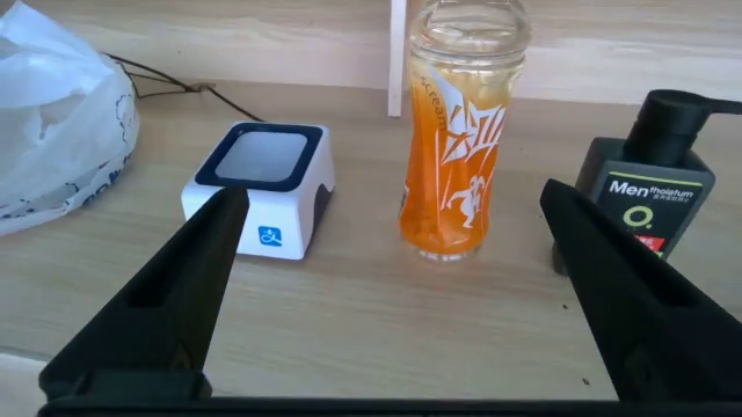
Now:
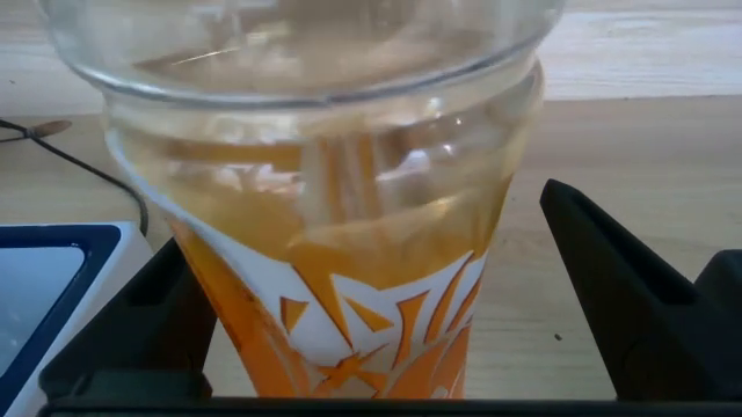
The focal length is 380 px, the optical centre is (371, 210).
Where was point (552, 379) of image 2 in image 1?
[535, 232]
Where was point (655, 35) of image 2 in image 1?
[646, 59]
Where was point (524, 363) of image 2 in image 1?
[521, 225]
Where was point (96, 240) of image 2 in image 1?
[310, 132]
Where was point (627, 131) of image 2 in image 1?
[616, 124]
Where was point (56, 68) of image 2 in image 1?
[214, 45]
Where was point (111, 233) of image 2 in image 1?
[317, 129]
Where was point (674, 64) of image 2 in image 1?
[659, 82]
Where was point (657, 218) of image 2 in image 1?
hidden
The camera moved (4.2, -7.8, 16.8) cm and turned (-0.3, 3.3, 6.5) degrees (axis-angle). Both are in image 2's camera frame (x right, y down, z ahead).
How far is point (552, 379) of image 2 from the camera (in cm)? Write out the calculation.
Same point in image 1: (535, 232)
Lens distortion: small
With the camera's turn undone = (535, 232) rotated by (0.3, -3.3, -6.5) degrees = (511, 212)
Shift in y = 212 − 379 = -167 px
Pixels from centre = 212 − 210 = 2 px
Depth = (focal length × move down − pixels from centre × move ahead) ÷ shift = (380 × (-7.8) − 2 × 16.8) ÷ (-167) = (-2964 − 33.6) ÷ (-167) = -2997.6 ÷ (-167) = 17.9 cm
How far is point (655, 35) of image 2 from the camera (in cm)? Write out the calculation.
Same point in image 1: (646, 59)
Lens distortion: small
With the camera's turn undone = (646, 59) rotated by (0.3, -3.3, -6.5) degrees = (597, 34)
Shift in x = 597 − 655 = -58 px
Pixels from centre = 597 − 371 = 226 px
Depth = (focal length × move right − pixels from centre × move ahead) ÷ shift = (380 × 4.2 − 226 × 16.8) ÷ (-58) = (1596 − 3796.8) ÷ (-58) = -2200.8 ÷ (-58) = 37.9 cm
